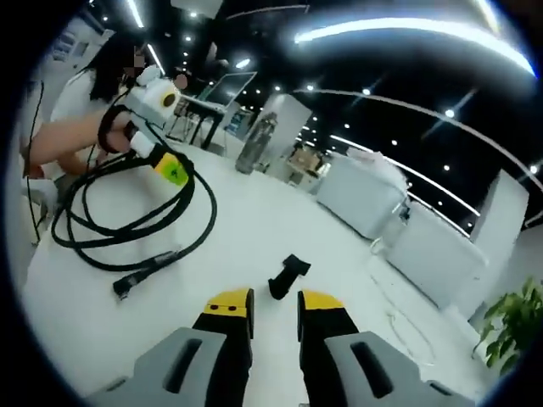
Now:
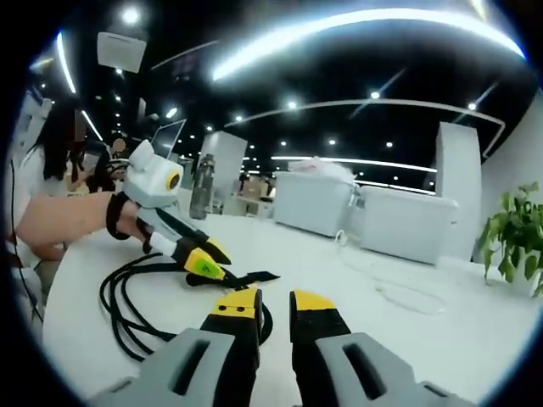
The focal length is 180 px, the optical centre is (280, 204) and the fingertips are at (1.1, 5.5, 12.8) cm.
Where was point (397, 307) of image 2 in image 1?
[397, 341]
